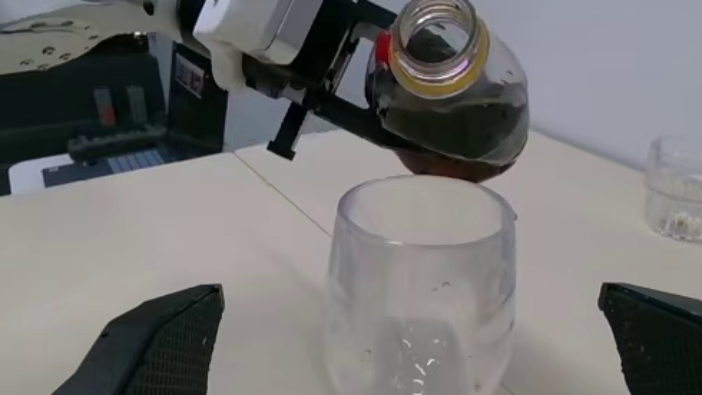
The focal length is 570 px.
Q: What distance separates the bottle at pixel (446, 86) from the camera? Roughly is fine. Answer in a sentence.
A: Relative to the camera, the bottle at pixel (446, 86) sits at a depth of 0.19 meters.
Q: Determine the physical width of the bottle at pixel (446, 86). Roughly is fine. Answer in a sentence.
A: For the bottle at pixel (446, 86), the width is 0.05 meters.
